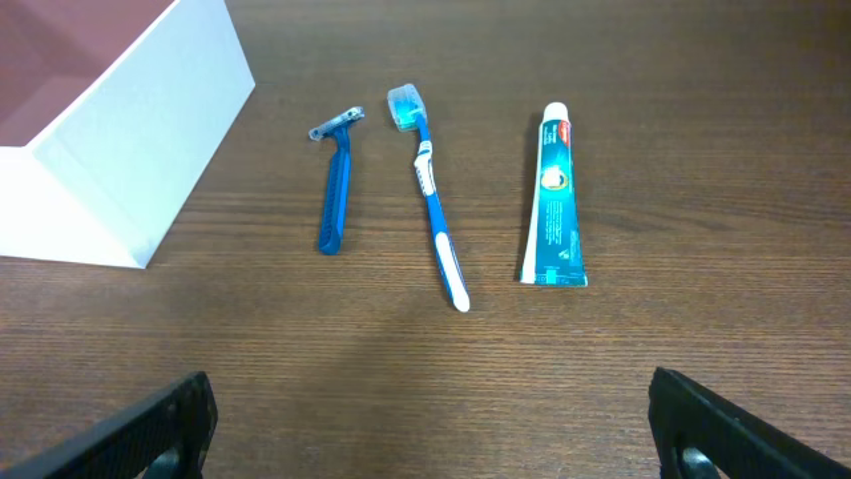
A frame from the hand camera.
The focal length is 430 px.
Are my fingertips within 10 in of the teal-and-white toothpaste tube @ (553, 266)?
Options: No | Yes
Yes

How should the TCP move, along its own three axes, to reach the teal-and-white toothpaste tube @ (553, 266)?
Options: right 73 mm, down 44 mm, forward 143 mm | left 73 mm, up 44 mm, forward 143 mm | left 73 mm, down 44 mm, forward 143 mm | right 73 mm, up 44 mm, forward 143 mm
right 73 mm, down 44 mm, forward 143 mm

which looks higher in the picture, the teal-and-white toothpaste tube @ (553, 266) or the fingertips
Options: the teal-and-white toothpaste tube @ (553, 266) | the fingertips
the teal-and-white toothpaste tube @ (553, 266)

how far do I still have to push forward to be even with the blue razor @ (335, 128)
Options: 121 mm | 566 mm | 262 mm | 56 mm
262 mm

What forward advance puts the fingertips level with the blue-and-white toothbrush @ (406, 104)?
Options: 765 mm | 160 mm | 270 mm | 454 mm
270 mm

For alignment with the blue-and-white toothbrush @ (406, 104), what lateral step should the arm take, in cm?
Left 1.4 cm

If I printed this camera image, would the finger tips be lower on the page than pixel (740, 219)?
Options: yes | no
yes

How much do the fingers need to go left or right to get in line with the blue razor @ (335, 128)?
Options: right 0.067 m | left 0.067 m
left 0.067 m

